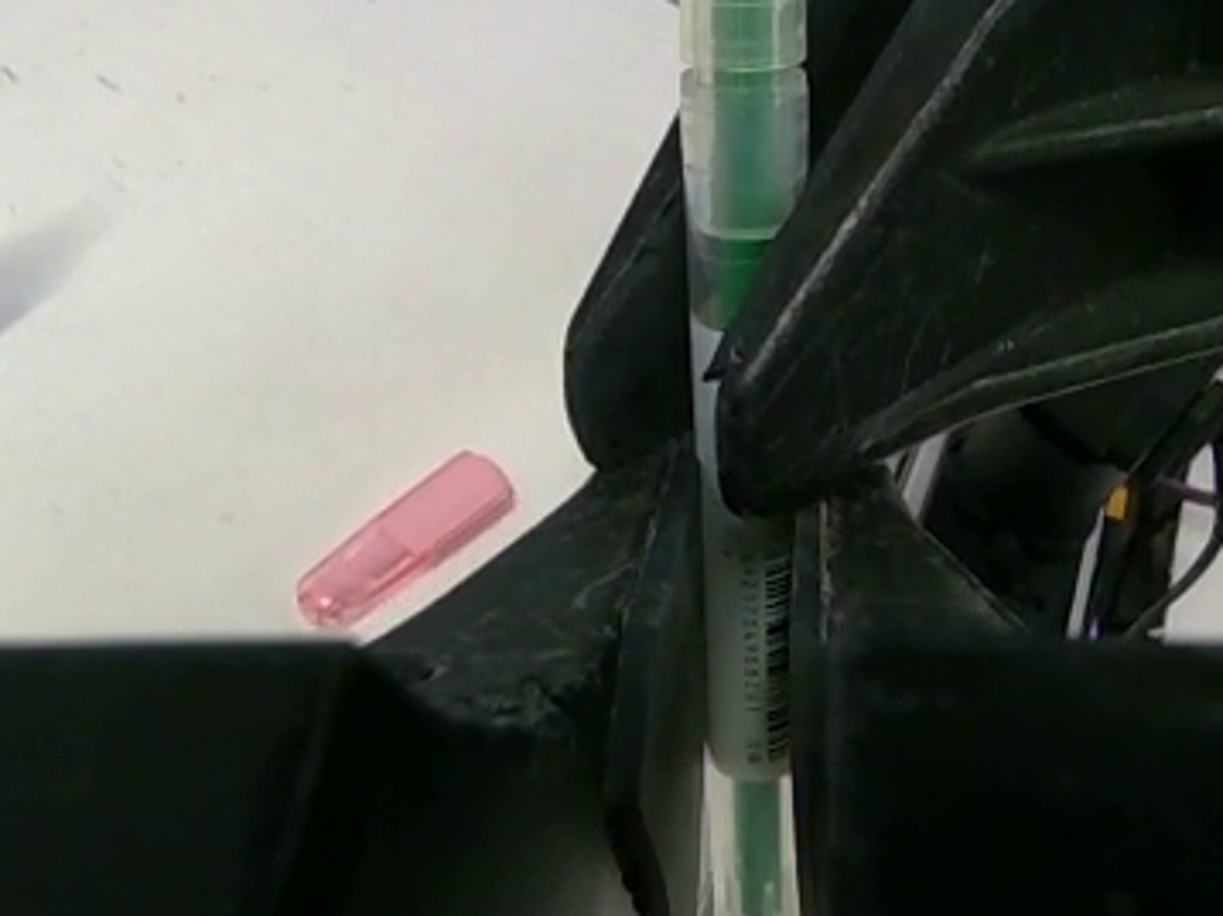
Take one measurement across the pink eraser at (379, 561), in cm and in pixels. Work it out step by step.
Real size ≈ 8.5 cm
Endpoints: (305, 617), (502, 469)
Size in pixels = √((502 − 305)² + (617 − 469)²) = 246 px
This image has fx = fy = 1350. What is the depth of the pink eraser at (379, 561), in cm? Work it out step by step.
Depth = focal length × real size ÷ size in pixels = 1350 × 8.5 ÷ 246 = 46.6 cm
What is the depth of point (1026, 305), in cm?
12.7
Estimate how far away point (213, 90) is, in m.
0.587
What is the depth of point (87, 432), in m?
0.449
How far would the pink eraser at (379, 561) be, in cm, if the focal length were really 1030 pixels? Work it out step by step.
Depth = focal length × real size ÷ size in pixels = 1030 × 8.5 ÷ 246 = 35.6 cm
